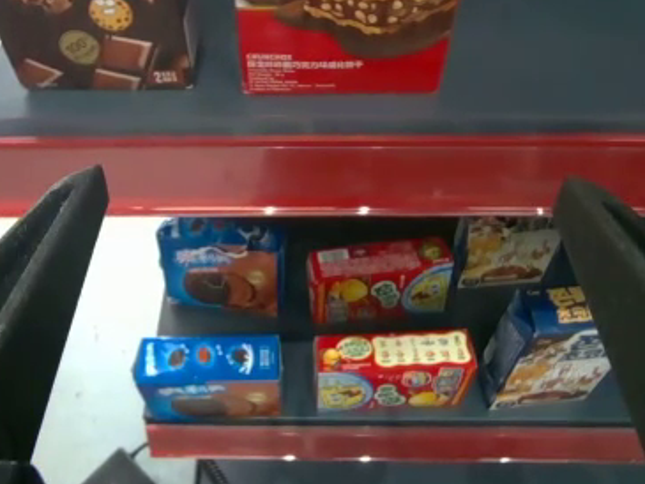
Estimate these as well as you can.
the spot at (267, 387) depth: 50.6 cm.
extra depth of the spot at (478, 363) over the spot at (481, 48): 28.6 cm.
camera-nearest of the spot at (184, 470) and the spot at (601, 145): The spot at (601, 145).
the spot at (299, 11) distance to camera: 23.3 cm.
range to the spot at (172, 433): 53.1 cm.
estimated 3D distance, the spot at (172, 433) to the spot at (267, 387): 10.7 cm.
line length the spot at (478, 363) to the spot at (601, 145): 36.4 cm.
